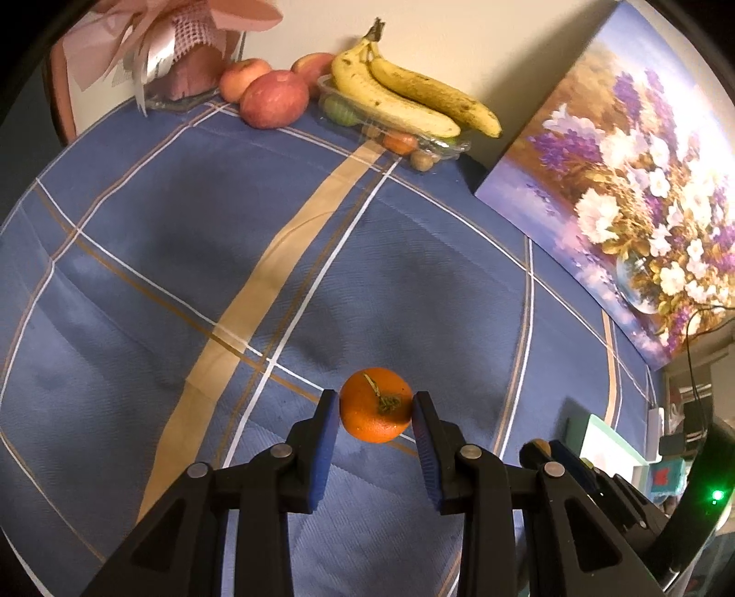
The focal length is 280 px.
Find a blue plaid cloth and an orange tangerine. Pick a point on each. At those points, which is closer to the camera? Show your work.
Blue plaid cloth: at (230, 230), depth ≈ 19.1 cm
Orange tangerine: at (375, 404), depth ≈ 11.9 cm
Compare the depths: 11.9 < 19.1
Closer to the camera: orange tangerine
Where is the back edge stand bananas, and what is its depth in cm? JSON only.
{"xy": [404, 97], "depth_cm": 25.3}
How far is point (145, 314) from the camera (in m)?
0.149
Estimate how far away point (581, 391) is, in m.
0.262
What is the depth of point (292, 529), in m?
0.139
